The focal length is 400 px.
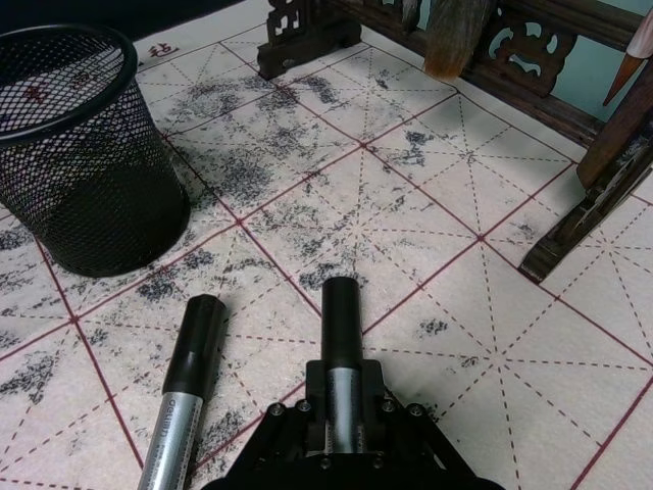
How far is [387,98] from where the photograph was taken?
0.31 metres

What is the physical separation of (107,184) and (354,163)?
0.490 feet

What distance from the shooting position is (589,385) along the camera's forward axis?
18.0cm

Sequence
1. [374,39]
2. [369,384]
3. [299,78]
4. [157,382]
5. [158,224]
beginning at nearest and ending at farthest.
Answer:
[369,384], [157,382], [158,224], [299,78], [374,39]

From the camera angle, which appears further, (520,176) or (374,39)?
(374,39)

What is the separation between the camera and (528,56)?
20.4 cm

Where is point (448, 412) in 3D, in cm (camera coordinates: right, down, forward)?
(5.5, 7.4, 17.6)

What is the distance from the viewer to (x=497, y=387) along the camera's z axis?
0.596ft

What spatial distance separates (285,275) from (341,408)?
0.09 meters

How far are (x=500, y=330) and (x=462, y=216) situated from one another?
7.3cm

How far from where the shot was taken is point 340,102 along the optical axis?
31.0cm

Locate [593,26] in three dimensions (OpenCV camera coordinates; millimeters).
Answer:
(117, -95, 173)

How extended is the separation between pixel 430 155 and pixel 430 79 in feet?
0.31

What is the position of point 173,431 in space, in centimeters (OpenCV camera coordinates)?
(-6.0, 7.4, 15.9)

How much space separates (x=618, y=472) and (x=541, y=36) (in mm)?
196

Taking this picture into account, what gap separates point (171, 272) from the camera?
0.731 feet

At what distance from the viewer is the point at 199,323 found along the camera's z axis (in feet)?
0.60

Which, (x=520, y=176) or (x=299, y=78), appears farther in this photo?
(x=299, y=78)

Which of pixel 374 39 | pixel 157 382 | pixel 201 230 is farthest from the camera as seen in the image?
pixel 374 39

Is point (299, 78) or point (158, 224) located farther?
point (299, 78)

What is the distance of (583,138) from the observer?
7.82 inches

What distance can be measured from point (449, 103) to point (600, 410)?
225mm

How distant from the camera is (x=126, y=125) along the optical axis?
176 mm
